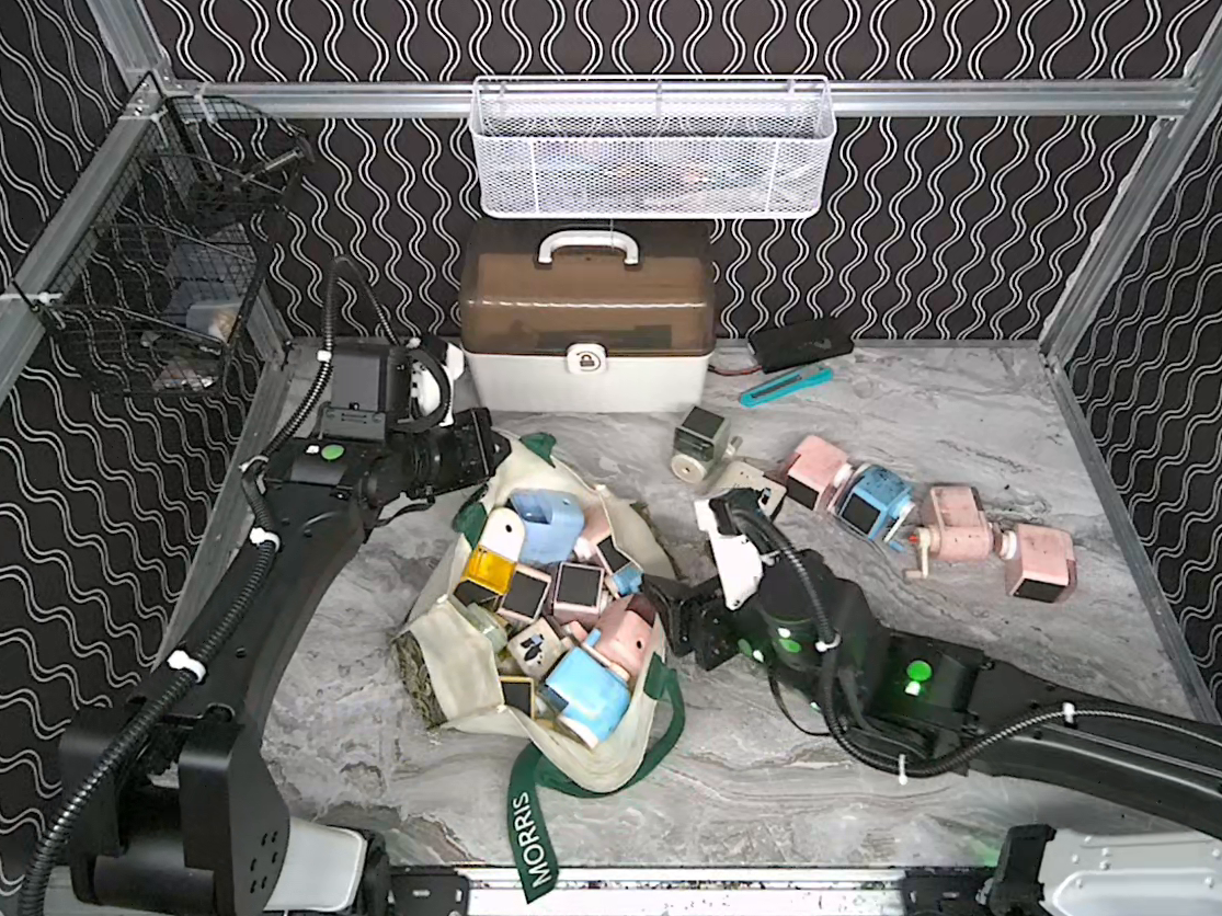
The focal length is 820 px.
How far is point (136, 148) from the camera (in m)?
0.866
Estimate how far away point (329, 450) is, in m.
0.591
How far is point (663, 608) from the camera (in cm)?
66.6
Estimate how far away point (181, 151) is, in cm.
95.6
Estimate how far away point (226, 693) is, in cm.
44.0
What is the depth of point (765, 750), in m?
0.861
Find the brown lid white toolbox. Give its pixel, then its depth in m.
(554, 318), 1.094 m
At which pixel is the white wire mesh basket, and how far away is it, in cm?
(686, 142), 61.2 cm
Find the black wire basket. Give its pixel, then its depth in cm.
(150, 285), 95.3 cm
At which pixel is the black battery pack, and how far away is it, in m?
(789, 346), 1.201 m
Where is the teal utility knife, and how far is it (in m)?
(776, 387), 1.161 m
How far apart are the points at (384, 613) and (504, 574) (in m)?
0.219
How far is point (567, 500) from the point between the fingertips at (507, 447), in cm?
11.0
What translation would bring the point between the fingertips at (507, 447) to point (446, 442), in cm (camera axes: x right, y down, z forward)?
-3.9, -0.7, -11.0
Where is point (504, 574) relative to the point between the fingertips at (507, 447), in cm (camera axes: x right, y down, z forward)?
-0.2, 12.9, -0.6
